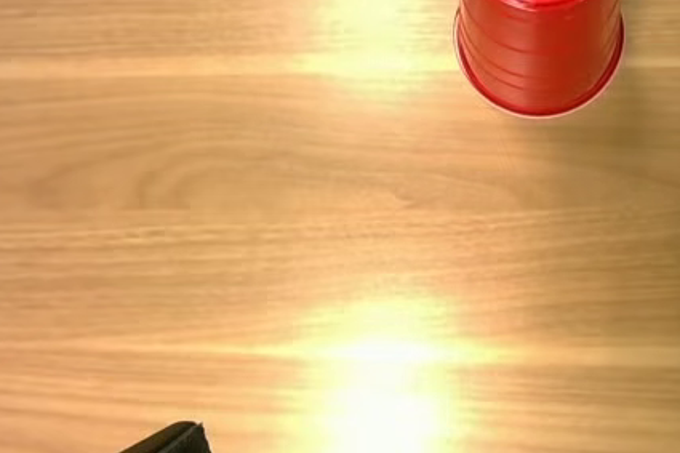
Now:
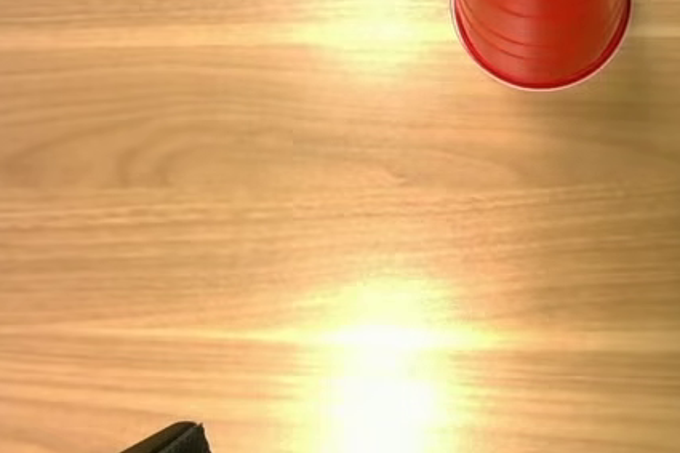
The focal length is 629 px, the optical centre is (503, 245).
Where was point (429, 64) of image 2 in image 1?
[433, 93]
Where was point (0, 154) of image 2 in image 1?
[26, 177]
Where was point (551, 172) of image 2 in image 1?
[549, 194]
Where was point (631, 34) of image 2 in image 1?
[624, 65]
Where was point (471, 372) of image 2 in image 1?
[472, 386]
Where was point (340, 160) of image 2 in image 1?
[348, 184]
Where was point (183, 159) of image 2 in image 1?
[199, 182]
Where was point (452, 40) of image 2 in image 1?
[455, 70]
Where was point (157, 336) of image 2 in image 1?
[173, 351]
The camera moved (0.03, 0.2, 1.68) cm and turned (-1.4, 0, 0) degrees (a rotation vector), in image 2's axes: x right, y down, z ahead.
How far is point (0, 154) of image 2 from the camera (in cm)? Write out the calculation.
In image 1: (26, 177)
Lens distortion: too large to triangulate
Depth by eye ~ 34.0 cm
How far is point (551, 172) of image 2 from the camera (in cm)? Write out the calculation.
In image 1: (549, 194)
Lens distortion: small
Corrected for the turn = (549, 194) rotated by (1.4, 0, 0) degrees = (549, 178)
Shift in y = 178 - 172 = 6 px, too small to triangulate
Depth by eye ~ 33.1 cm
